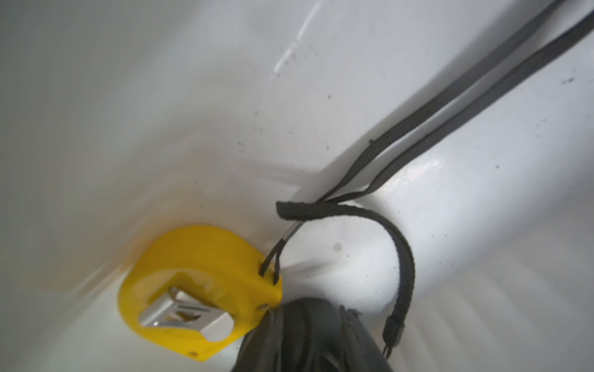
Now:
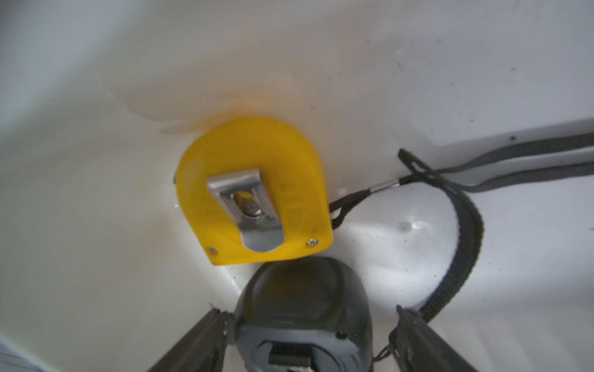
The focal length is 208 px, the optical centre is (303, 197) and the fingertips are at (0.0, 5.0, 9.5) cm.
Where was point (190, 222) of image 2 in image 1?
[161, 344]
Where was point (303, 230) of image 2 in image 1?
[244, 305]
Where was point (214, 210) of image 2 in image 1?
[165, 329]
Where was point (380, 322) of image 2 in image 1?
[375, 323]
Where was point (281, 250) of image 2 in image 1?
[239, 326]
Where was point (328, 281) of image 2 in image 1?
[297, 327]
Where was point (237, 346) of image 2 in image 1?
out of view
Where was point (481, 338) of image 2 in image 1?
[468, 299]
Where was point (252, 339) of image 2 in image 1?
out of view
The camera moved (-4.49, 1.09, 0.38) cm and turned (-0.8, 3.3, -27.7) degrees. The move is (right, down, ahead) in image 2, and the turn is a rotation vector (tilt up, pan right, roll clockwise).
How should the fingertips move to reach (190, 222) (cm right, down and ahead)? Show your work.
Match in image 1: (161, 344)
Lens distortion: small
With the camera's turn undone = (161, 344) rotated by (0.8, -3.3, 27.7) degrees = (89, 258)
Parallax in x = 89 - 190 = -101 px
Pixels from centre = 89 - 303 = -214 px
Depth = (focal length * move right - pixels from centre * move ahead) / parallax = (208 * (-4.49) - (-214) * 0.38) / (-101) = (-933.92 - (-81.32)) / (-101) = -852.6 / (-101) = 8.4 cm
Right of the camera = (x - centre x) * depth / focal length = (190 - 303) * 8.4 / 208 = -4.6 cm
Down from the camera = (y - centre y) * depth / focal length = (222 - 197) * 8.4 / 208 = 1.0 cm
Offset = (right, down, depth) - fingertips = (-4.6, 1.0, 8.4) - (0.0, 5.0, 9.5) = (-4.6, -4.0, -1.1) cm
Between the fingers? no
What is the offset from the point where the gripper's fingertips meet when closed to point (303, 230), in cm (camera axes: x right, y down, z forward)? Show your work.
Match in image 1: (244, 305)
Lens distortion: small
With the camera's turn undone = (244, 305) rotated by (0.8, -3.3, 27.7) degrees = (188, 261)
Parallax in x = 188 - 303 = -115 px
Pixels from centre = 188 - 303 = -115 px
Depth = (focal length * move right - pixels from centre * move ahead) / parallax = (208 * (-4.49) - (-115) * 0.38) / (-115) = (-933.92 - (-43.7)) / (-115) = -890.22 / (-115) = 7.7 cm
Right of the camera = (x - centre x) * depth / focal length = (303 - 303) * 7.7 / 208 = 0.0 cm
Down from the camera = (y - centre y) * depth / focal length = (230 - 197) * 7.7 / 208 = 1.2 cm
Offset = (right, down, depth) - fingertips = (0.0, 1.2, 7.7) - (0.0, 5.0, 9.5) = (0.0, -3.8, -1.8) cm
Between the fingers? no
